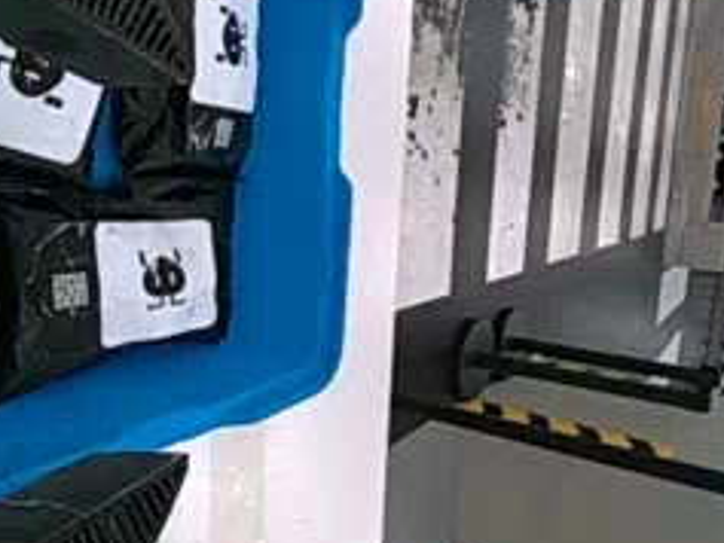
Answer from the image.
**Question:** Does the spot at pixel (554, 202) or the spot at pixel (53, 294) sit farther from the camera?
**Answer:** spot at pixel (554, 202)

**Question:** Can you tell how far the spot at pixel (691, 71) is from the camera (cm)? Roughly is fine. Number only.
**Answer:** 597

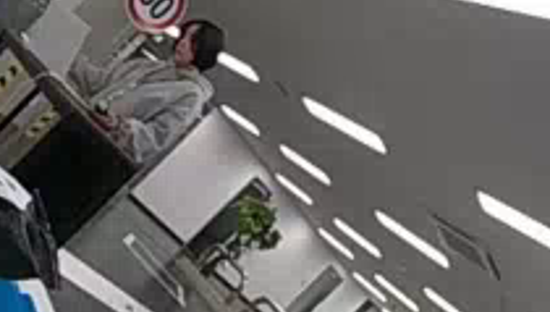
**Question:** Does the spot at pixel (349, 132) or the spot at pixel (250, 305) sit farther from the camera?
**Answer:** spot at pixel (250, 305)

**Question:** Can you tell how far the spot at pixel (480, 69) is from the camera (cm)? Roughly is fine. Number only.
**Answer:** 362

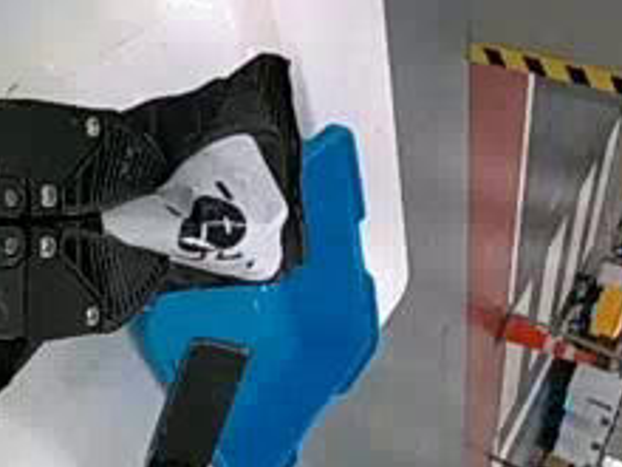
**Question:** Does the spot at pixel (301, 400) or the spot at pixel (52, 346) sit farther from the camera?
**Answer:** spot at pixel (301, 400)

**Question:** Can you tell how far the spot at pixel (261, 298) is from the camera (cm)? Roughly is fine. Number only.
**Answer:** 61

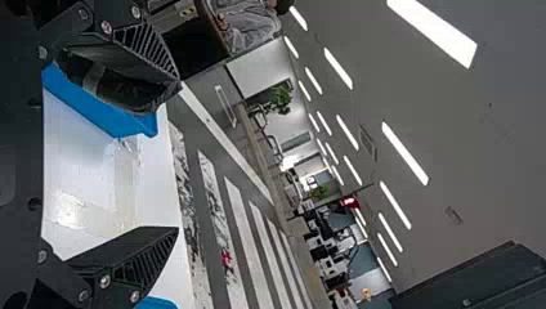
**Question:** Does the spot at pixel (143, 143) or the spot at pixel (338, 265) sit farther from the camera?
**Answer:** spot at pixel (338, 265)

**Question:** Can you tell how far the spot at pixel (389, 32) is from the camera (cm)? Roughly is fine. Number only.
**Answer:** 337

